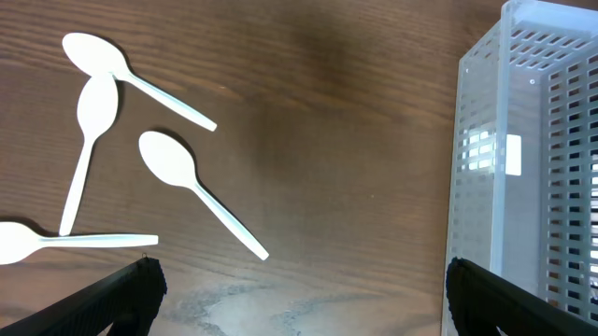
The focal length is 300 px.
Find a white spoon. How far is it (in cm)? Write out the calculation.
Position in the image: (164, 154)
Endpoints: (142, 134), (267, 258)
Apparent size = sqrt((267 - 142)^2 + (258 - 134)^2) = 176 px
Physical size ≈ 17.4 cm
Distance from the camera = focal length * physical size / apparent size = 300 * 17.4 / 176 = 29.7 cm
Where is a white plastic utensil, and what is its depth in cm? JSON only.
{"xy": [21, 242], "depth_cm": 27.9}
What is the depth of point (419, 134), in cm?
33.2
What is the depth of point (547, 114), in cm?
33.9
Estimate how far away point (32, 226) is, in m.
0.284
